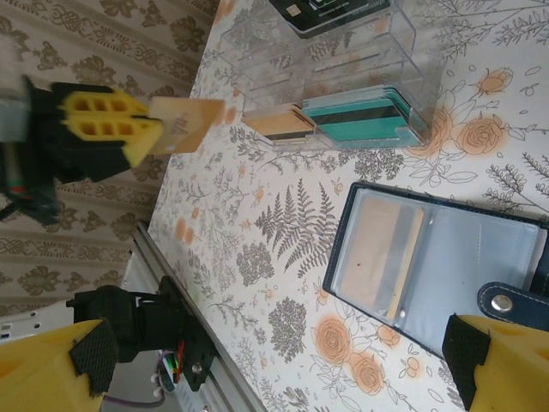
> how far do the fingers have to go forward to get to the card holder located at (413, 259)
5.3 inches
> does the tool need to go right to center on the card holder located at (413, 259)
Return a boolean.
True
